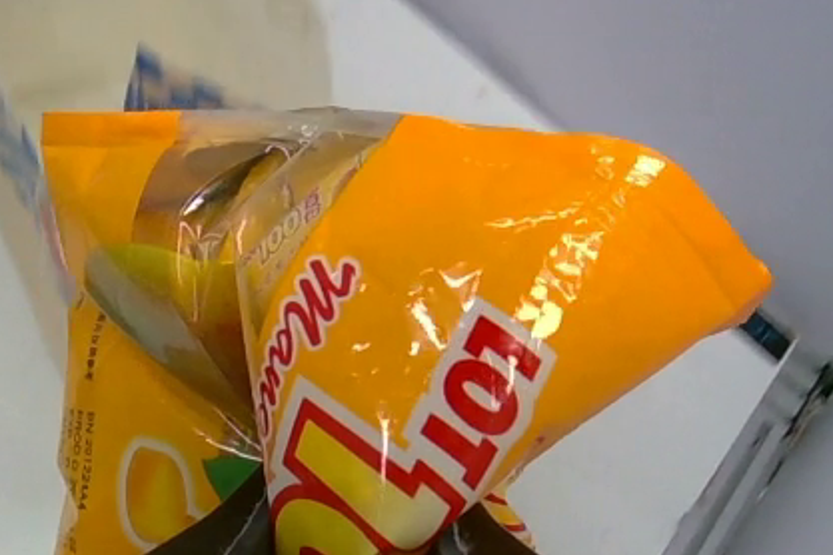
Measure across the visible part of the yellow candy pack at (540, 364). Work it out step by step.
True span ≈ 8.1 cm
Opposite edges: (265, 473), (767, 276)
Span in the image = √((767 − 265)² + (473 − 276)²) = 539 px
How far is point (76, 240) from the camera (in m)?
0.157
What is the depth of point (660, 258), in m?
0.109
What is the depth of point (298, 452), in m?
0.106
